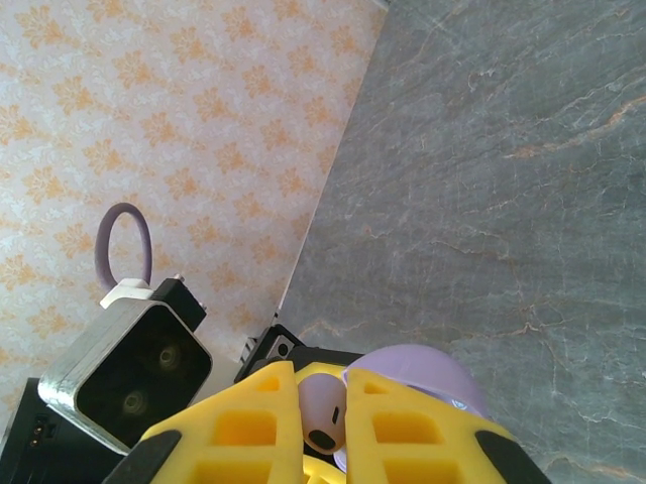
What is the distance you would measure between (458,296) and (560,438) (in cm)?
14.5

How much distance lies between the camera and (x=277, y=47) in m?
0.696

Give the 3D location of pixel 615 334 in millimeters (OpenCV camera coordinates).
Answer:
(199, 66, 270)

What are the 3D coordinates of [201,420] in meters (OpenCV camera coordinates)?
(-0.021, 0.031, 0.066)

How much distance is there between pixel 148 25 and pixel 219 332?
54.3 centimetres

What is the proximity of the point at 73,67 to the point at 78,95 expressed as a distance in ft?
0.129

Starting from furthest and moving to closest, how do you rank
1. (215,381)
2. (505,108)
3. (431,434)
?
1. (505,108)
2. (215,381)
3. (431,434)

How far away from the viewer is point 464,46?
1.607ft

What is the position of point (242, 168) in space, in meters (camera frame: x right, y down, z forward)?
(-0.154, -0.127, 0.719)

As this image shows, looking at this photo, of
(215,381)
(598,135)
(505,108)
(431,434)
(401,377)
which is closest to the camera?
(431,434)

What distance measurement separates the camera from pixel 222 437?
6.9cm

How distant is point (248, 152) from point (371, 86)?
0.246 meters

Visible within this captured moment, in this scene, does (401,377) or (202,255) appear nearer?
(401,377)

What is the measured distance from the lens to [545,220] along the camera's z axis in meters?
0.336

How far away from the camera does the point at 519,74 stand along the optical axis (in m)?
0.405

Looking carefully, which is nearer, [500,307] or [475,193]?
[500,307]

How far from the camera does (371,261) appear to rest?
1.725 ft

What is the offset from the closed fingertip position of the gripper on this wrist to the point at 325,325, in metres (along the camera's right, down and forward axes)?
(-0.003, 0.092, 0.485)

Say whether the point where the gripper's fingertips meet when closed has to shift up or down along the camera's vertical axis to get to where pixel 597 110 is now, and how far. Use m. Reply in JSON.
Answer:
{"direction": "up", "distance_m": 0.142}

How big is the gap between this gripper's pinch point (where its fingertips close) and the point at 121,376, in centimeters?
7.5

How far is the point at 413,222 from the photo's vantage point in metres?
0.478

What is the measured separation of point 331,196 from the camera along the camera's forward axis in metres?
0.676

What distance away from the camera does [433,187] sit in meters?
0.466

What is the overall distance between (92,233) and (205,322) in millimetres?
254

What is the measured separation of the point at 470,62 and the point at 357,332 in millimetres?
362

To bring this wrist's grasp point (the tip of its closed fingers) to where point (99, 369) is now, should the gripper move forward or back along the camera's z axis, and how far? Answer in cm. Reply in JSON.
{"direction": "forward", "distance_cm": 2.6}

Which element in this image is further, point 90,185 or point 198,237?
point 198,237
